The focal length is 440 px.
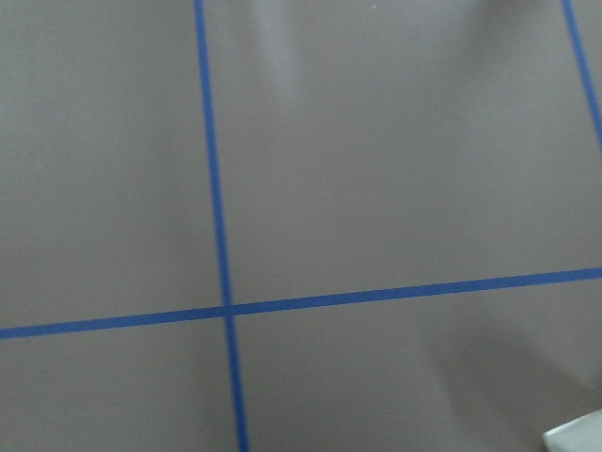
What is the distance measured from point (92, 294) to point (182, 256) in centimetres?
9.4

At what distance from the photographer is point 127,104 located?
1.500 feet

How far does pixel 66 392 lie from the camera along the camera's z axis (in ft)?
1.347

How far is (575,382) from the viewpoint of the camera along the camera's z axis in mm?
407

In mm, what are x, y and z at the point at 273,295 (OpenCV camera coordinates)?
(-27, 64, 422)

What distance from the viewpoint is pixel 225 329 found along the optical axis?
41.7 centimetres

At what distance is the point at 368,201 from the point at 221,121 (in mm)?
172

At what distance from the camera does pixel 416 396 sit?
0.406 metres

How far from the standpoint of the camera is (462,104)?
453 millimetres

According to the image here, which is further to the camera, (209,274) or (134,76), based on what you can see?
(134,76)

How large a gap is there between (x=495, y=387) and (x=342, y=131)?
0.286 metres

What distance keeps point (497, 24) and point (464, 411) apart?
396 millimetres

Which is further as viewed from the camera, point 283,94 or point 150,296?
point 283,94

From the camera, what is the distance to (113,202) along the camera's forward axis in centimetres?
44.0

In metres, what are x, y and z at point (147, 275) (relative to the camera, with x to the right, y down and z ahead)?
(-0.151, 0.046, 0.427)

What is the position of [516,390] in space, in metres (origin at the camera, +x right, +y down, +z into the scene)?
(0.200, 0.150, 0.406)

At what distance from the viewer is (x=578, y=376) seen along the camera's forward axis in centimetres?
40.8

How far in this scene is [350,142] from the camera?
0.447m

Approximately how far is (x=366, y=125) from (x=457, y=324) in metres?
0.216

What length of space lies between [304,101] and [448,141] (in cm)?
15.3

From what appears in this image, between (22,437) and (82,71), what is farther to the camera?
(82,71)
